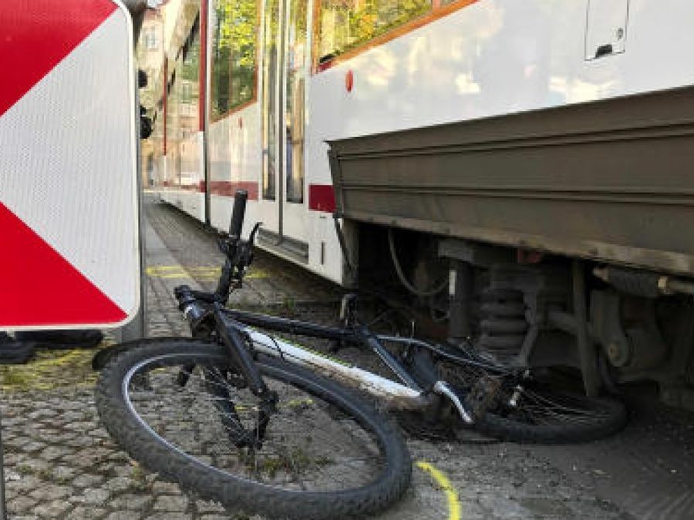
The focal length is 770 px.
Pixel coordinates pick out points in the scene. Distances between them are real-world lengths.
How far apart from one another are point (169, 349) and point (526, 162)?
144cm

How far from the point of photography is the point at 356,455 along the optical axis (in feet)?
9.42

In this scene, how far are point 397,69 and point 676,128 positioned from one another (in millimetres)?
2078

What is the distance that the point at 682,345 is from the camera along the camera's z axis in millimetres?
2666

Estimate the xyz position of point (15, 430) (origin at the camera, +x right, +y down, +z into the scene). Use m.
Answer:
(-1.36, 0.70, 3.20)

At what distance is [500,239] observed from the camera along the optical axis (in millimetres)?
2940

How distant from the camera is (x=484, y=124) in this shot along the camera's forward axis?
299 cm

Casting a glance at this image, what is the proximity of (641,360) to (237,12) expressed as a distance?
6914mm

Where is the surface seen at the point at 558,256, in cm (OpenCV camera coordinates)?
(86, -2, 309)

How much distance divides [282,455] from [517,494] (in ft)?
2.95

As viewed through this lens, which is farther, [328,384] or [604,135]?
[328,384]

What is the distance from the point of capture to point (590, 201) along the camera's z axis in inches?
95.1

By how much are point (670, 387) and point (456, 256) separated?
1.18 m

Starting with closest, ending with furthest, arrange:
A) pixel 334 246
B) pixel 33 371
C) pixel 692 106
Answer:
pixel 692 106
pixel 33 371
pixel 334 246

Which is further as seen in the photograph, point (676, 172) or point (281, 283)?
point (281, 283)

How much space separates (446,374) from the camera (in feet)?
11.0

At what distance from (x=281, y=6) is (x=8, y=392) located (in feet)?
13.1

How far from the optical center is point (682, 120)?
2042mm

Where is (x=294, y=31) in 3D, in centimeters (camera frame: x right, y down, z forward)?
(-42, -181, 610)

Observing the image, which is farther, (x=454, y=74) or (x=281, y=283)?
(x=281, y=283)

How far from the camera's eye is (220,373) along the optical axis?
9.19 feet

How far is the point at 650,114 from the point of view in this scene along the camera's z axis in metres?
2.16

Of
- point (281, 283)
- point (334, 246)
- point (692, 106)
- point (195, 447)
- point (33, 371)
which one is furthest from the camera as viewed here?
point (281, 283)
